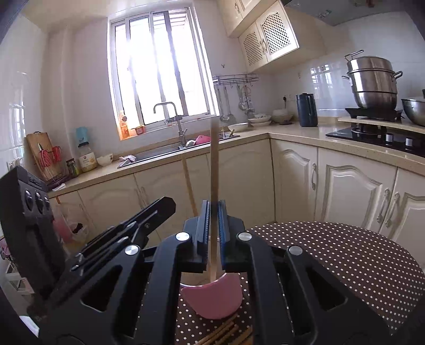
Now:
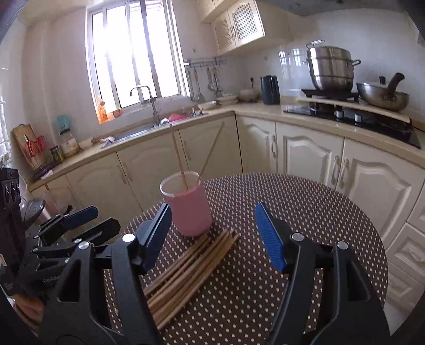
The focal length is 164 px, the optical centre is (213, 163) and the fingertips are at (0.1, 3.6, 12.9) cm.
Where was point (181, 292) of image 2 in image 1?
out of view
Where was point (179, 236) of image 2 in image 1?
[194, 316]
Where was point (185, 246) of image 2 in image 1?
[199, 331]
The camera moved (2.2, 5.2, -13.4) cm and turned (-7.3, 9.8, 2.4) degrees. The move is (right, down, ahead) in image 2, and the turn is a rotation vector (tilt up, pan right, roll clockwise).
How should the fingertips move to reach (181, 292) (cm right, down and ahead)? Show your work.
Same point in image 1: out of view, so can't triangulate
Depth by eye ≈ 19.2 cm
Right of the camera ≈ -4.9 cm
Down from the camera ≈ 20.1 cm
From the fingertips = (right, down, depth) - fingertips = (-4.9, 20.1, 19.2) - (0.1, 3.6, 12.9) = (-5.0, 16.5, 6.3) cm
Would the fingertips close on that exact spot? no
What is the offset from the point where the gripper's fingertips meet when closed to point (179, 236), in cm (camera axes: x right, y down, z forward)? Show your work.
Same point in image 1: (194, 316)
Lens distortion: too large to triangulate
Depth by eye ≈ 32.2 cm
Right of the camera ≈ -7.2 cm
Down from the camera ≈ 15.7 cm
From the fingertips = (right, down, depth) - fingertips = (-7.2, 15.7, 32.2) - (0.1, 3.6, 12.9) = (-7.3, 12.1, 19.3) cm
Would the fingertips close on that exact spot? no
